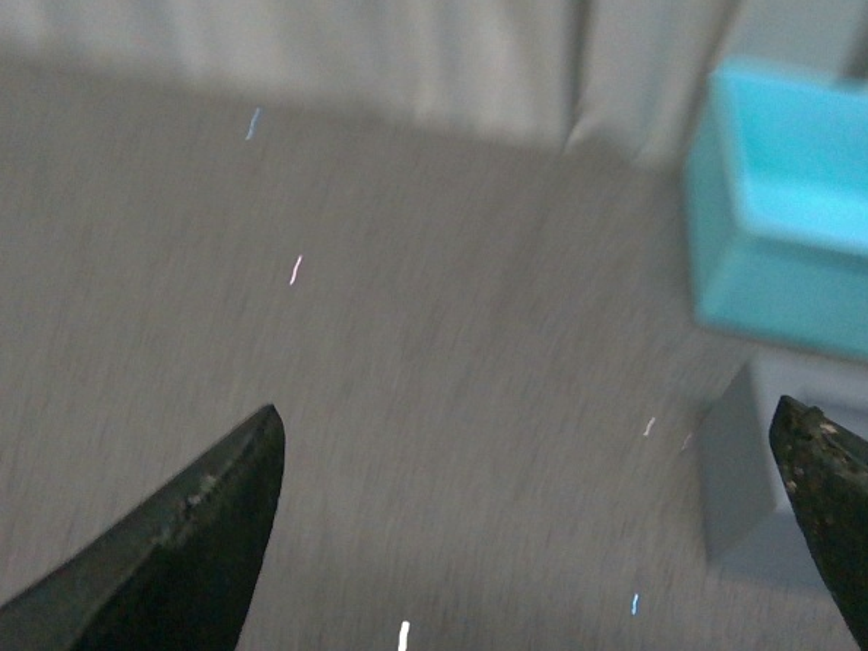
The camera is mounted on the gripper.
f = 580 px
Tell me the gap between the fingertips and the box seen at (835, 387). Answer in centimetres. Answer in a sentence.
The gap from the gripper tips to the box seen at (835, 387) is around 27.9 centimetres.
